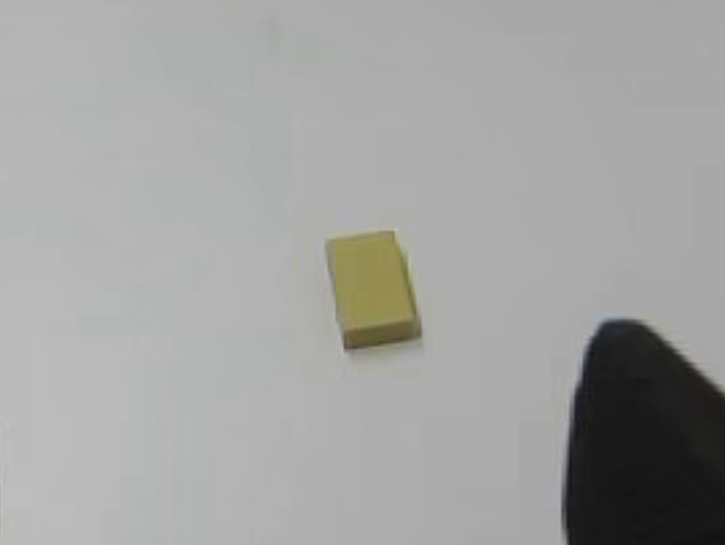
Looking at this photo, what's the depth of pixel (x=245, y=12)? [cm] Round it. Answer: 45
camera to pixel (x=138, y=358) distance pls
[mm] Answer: 376
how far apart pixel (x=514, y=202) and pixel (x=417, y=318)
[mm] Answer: 54
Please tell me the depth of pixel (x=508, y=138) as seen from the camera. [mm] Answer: 417
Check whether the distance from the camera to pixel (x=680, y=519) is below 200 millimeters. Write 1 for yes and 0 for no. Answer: 1
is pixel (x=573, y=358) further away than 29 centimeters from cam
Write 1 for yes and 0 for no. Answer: 1
